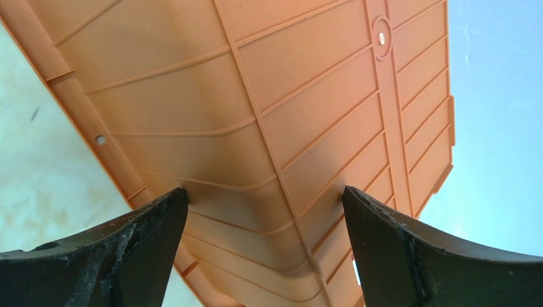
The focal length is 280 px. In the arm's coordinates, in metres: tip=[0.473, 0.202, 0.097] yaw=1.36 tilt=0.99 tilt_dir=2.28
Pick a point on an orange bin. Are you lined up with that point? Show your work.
Orange bin: at (259, 102)
Where the gripper would land if it went straight down: (264, 193)
Offset right in the image ~ -0.029 m
Offset up in the image ~ 0.046 m
Image right, in the arm's axes = (cos(yaw), sin(yaw)) = (cos(1.36), sin(1.36)) = (0.209, 0.978)
Image up, in the arm's axes = (-sin(yaw), cos(yaw)) = (-0.978, 0.209)
Move = offset right * image right + offset up * image up = -0.029 * (0.209, 0.978) + 0.046 * (-0.978, 0.209) = (-0.051, -0.019) m
New position = tip + move = (0.473, 0.202) + (-0.051, -0.019) = (0.422, 0.183) m
Length of the move = sqrt((-0.051)**2 + (-0.019)**2) = 0.054 m
Lined up (within 0.02 m)? 0.054 >= 0.02, so no
